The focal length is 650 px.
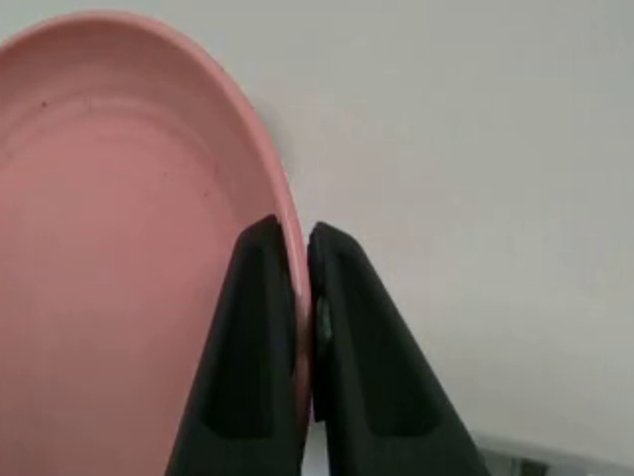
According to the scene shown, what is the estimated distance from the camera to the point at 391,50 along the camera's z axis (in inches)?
18.78

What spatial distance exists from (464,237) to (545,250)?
4.2 cm

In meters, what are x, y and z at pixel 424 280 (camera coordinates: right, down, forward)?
(0.055, 0.023, 0.350)

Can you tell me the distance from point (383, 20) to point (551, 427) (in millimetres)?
328

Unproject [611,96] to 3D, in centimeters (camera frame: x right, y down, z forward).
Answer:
(17.7, -8.6, 41.9)

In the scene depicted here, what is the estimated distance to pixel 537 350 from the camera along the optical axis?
31.7cm

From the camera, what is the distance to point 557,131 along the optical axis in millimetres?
405

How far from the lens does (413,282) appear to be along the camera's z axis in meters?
0.350

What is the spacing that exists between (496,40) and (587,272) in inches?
7.87

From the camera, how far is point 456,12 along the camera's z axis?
0.496 meters

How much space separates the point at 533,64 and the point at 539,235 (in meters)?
0.144

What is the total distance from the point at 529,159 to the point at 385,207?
8.9 centimetres

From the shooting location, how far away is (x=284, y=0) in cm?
53.7

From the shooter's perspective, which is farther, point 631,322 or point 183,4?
point 183,4

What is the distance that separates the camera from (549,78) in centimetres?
43.6

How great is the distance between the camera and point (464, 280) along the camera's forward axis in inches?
13.65

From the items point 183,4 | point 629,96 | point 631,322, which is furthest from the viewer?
point 183,4

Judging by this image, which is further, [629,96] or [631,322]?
[629,96]

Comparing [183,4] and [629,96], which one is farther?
[183,4]

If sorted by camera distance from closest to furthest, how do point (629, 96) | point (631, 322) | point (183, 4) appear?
1. point (631, 322)
2. point (629, 96)
3. point (183, 4)

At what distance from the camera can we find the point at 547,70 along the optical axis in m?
0.441

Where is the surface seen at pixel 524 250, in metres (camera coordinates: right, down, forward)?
(0.107, 0.007, 0.354)

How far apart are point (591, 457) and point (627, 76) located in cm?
25.4
